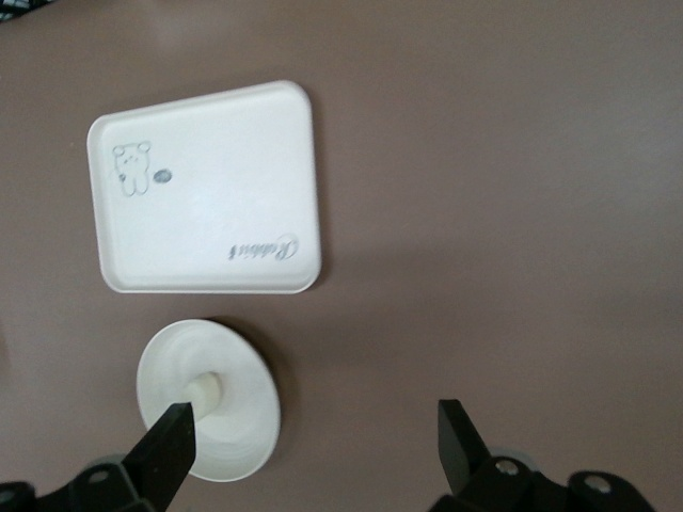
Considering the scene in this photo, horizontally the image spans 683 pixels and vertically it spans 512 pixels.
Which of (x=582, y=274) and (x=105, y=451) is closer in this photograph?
(x=582, y=274)

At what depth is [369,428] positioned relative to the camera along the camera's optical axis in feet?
1.44

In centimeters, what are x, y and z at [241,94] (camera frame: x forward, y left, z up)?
(43.7, 10.9, 17.4)

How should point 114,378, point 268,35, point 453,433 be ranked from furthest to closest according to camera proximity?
point 114,378, point 268,35, point 453,433

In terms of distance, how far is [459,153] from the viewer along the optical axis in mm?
377

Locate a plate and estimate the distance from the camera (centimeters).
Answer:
[247,421], 48.1 centimeters

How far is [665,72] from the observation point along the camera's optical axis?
0.32 metres

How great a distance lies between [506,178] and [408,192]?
89 mm

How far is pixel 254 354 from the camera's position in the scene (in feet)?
1.51

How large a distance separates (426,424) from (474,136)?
28.4 cm

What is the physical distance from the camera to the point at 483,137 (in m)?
0.37

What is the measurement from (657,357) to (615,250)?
97 millimetres

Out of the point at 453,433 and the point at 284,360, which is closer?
the point at 453,433

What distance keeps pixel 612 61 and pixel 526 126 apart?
3.06 inches

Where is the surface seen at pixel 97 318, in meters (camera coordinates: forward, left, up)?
(0.550, 0.331, -0.082)

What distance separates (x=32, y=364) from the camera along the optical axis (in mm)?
605

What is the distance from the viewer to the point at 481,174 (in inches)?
14.68

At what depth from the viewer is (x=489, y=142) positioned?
368mm
